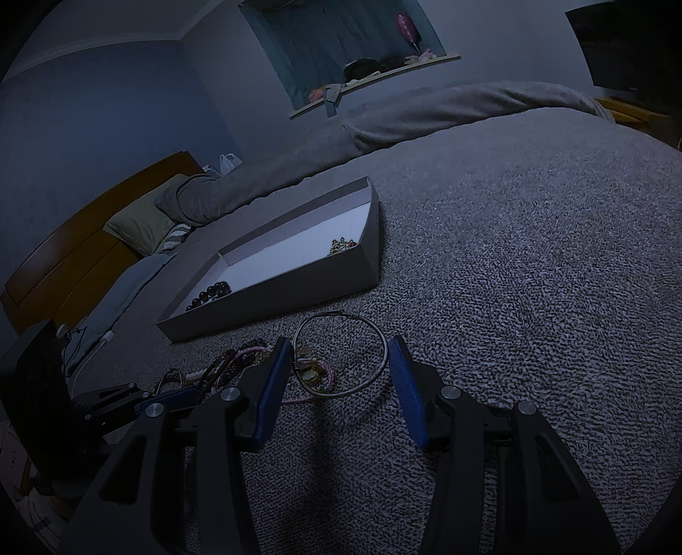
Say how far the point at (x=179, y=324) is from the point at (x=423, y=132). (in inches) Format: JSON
{"answer_in": 27.4}

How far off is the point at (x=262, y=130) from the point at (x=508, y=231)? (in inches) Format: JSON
{"answer_in": 102.7}

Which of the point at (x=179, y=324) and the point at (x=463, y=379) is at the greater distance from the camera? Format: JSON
{"answer": "point at (x=179, y=324)"}

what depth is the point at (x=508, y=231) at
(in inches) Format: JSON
{"answer_in": 6.3}

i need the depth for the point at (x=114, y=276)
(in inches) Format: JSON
{"answer_in": 40.4}

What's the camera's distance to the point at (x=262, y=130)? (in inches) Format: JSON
{"answer_in": 86.0}

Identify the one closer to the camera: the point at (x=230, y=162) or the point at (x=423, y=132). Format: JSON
{"answer": "point at (x=423, y=132)"}

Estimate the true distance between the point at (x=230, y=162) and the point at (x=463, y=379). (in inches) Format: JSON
{"answer_in": 97.2}

